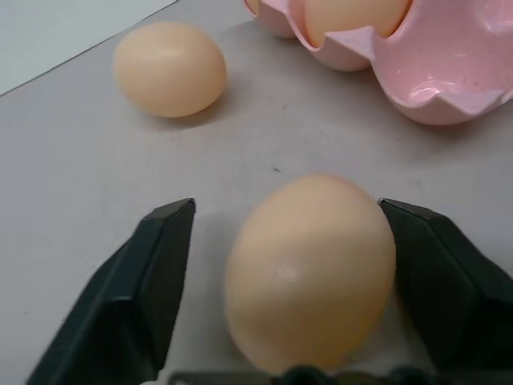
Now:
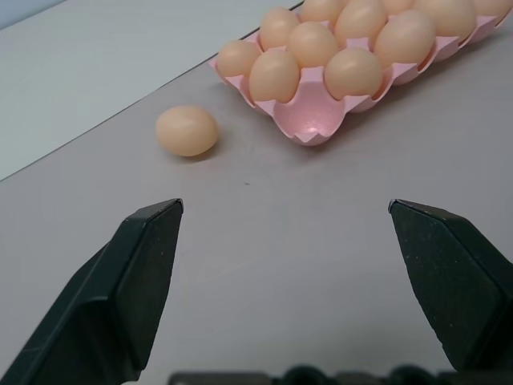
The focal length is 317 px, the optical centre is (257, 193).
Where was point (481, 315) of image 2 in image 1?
on the gripper
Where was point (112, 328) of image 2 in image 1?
on the gripper
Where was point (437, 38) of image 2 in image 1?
out of view
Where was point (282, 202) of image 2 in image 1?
hidden
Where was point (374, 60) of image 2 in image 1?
out of view
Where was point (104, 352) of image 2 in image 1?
on the gripper
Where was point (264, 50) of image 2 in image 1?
out of view
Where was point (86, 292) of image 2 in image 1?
on the gripper
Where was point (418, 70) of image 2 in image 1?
out of view
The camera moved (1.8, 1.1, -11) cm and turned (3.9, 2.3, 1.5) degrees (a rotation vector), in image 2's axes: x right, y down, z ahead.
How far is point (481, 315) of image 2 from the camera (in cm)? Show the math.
Match in image 1: it moves with the camera, so can't triangulate
Depth ≈ 6.3 cm
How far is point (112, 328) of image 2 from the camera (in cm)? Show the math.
Match in image 1: it moves with the camera, so can't triangulate
Depth ≈ 6.0 cm
